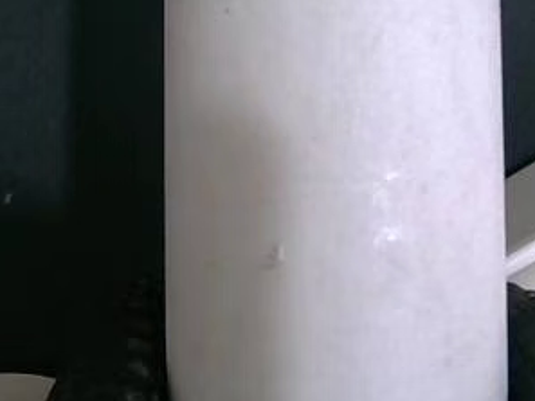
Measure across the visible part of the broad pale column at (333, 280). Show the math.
True span: about 3.4 cm
Endpoints: (168, 281), (503, 279)
Span in the image = sqrt((503 - 168)^2 + (281 - 279)^2) = 335 px
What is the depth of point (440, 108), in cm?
6.7
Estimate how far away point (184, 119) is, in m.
0.075
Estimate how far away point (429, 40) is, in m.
0.067
